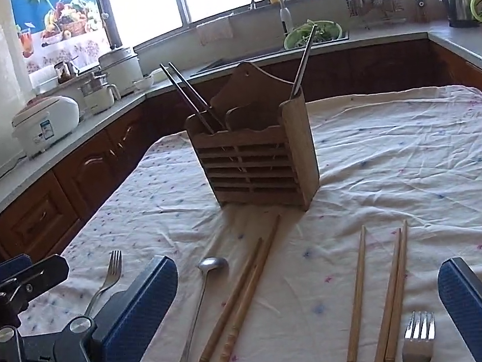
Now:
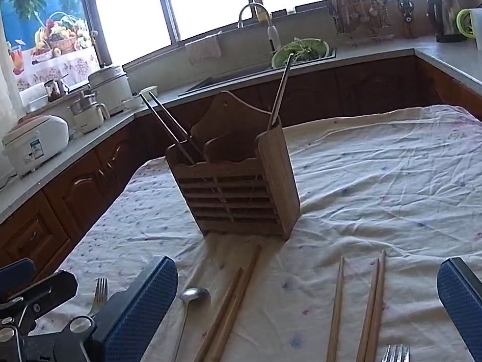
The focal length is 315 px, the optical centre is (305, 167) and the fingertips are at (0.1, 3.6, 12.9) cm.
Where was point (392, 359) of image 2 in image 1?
[417, 326]
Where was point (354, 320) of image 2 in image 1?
[378, 288]
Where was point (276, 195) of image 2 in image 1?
[297, 164]
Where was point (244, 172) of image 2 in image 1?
[266, 140]
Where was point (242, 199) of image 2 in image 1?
[263, 169]
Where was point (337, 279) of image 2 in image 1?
[359, 248]
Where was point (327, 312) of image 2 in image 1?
[350, 280]
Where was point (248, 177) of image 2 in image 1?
[270, 145]
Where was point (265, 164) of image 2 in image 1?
[287, 132]
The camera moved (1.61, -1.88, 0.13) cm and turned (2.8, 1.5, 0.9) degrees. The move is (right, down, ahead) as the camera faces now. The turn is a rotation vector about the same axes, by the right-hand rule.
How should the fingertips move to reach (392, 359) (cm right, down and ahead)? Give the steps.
Match in image 1: (417, 326)
Lens distortion: too large to triangulate
Depth by eye ≈ 21.2 cm
Right of the camera ≈ 7.0 cm
Down from the camera ≈ 15.4 cm
From the fingertips = (right, down, depth) - fingertips = (7.0, 15.4, 21.2) - (0.1, 3.6, 12.9) = (6.9, 11.8, 8.3) cm
If I closed now, would that point be between the fingertips? no
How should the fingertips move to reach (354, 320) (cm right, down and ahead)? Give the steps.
Match in image 1: (378, 288)
Lens distortion: large, but it mostly cancels out here
Corrected for the turn = (378, 288) rotated by (-2.8, -1.5, -0.9) degrees = (373, 304)
Shift in x = 373 - 354 = 19 px
Pixels from centre = 373 - 305 = 68 px
Depth = (focal length * move right - pixels from centre * move ahead) / shift = (315 * 1.61 - 68 * 0.13) / 19 = (507.15 - 8.84) / 19 = 498.31 / 19 = 26.2 cm
Right of the camera ≈ 4.5 cm
Down from the camera ≈ 14.0 cm
From the fingertips = (right, down, depth) - fingertips = (4.5, 14.0, 26.2) - (0.1, 3.6, 12.9) = (4.4, 10.4, 13.3) cm
If I closed now, would that point be between the fingertips? no
